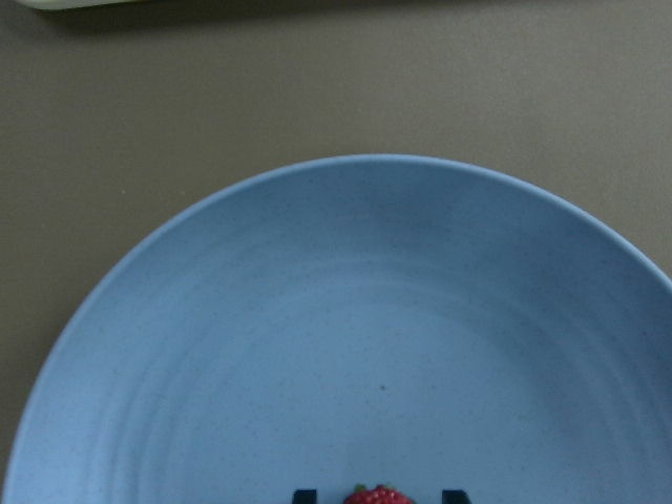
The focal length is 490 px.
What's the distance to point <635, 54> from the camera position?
Looks like 18 cm.

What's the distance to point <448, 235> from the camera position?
Looks like 16 cm.

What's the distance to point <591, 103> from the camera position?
Looks like 18 cm.

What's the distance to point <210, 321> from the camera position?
Looks like 16 cm.

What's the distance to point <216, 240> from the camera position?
Looks like 16 cm.

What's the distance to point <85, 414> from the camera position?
Looks like 15 cm.

